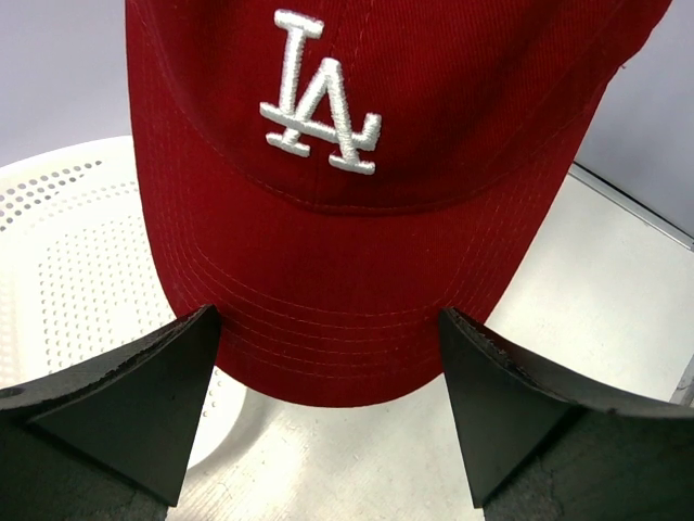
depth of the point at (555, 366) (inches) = 3.7
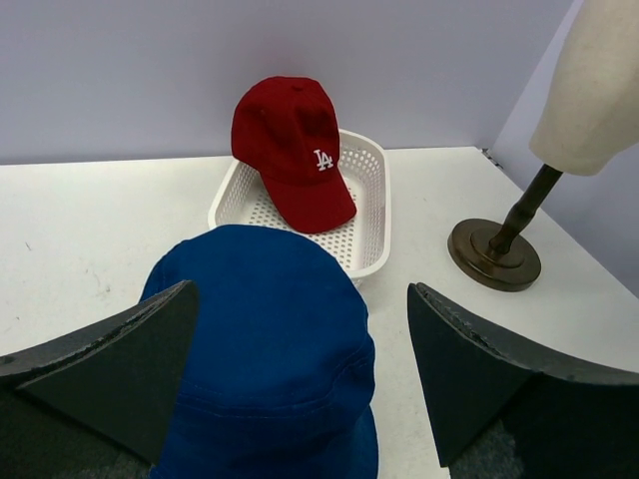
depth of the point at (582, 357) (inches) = 21.7
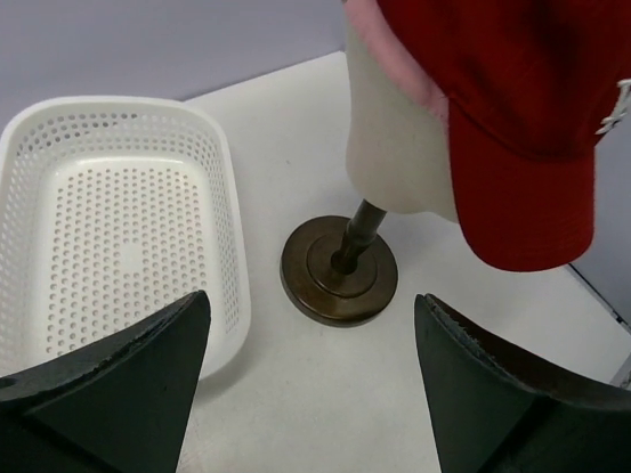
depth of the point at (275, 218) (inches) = 24.2
